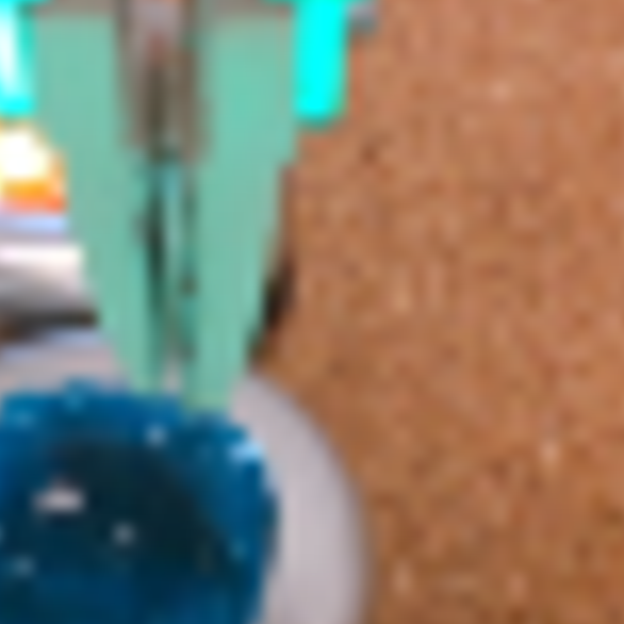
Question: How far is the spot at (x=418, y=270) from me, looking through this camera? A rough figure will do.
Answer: 29 cm.

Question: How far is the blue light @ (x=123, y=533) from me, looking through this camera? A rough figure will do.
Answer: 20 cm.

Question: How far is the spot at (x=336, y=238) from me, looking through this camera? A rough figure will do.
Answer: 30 cm.

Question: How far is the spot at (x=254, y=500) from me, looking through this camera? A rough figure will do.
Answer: 21 cm.

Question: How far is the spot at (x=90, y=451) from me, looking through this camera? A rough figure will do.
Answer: 21 cm.

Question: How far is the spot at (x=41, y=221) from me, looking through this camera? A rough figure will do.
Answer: 25 cm.

